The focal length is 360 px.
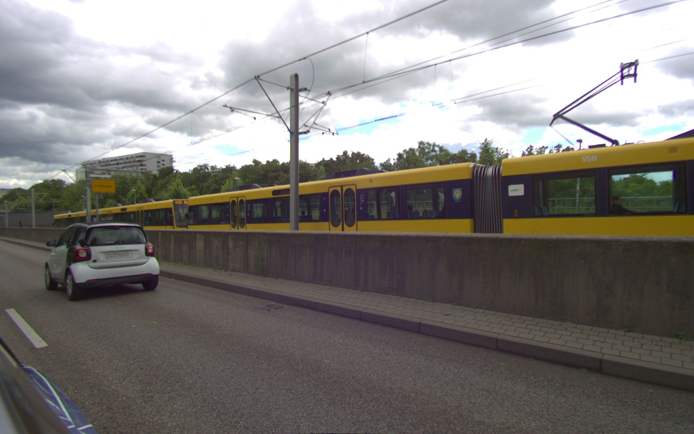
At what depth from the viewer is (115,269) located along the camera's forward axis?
642cm

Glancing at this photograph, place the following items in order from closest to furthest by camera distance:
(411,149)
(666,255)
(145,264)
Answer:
(666,255) < (145,264) < (411,149)

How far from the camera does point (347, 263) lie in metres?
6.90

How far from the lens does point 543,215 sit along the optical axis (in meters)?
9.75

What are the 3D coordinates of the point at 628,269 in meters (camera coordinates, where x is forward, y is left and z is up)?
(4.14, -3.29, -0.60)

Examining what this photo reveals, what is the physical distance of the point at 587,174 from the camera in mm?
11209

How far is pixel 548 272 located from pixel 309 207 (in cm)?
1154

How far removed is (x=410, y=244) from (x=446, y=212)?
7504mm

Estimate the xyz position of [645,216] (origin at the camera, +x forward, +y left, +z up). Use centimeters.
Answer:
(846, -713, -1)

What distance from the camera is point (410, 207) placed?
49.5 feet

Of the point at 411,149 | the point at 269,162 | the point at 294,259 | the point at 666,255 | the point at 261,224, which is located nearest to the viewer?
the point at 666,255

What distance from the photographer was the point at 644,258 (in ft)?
13.2

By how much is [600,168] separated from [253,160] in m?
72.3

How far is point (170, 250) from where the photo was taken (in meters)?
7.28

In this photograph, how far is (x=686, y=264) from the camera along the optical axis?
381cm

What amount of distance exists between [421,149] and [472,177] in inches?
1640

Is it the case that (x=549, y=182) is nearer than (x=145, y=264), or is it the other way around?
(x=145, y=264)

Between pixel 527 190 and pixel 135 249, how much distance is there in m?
9.86

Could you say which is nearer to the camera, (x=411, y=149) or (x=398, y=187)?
(x=398, y=187)

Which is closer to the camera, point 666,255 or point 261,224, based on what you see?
point 666,255

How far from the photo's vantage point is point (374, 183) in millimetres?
13304

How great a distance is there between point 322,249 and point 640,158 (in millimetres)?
7781

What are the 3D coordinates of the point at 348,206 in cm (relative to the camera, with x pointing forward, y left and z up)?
(1421, -28, 35)
